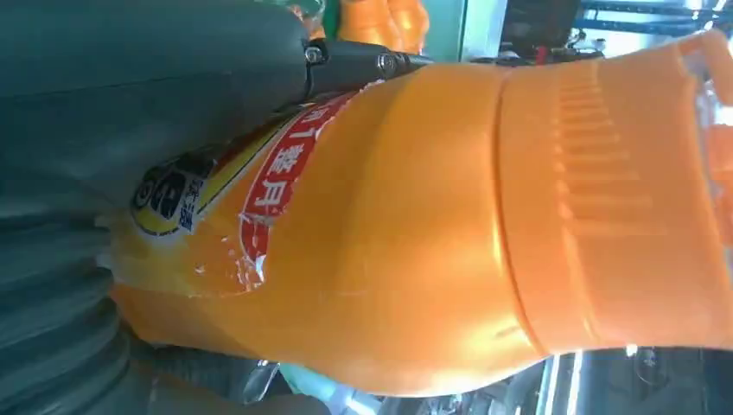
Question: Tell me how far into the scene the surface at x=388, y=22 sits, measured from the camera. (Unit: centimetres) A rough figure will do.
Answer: 41 centimetres

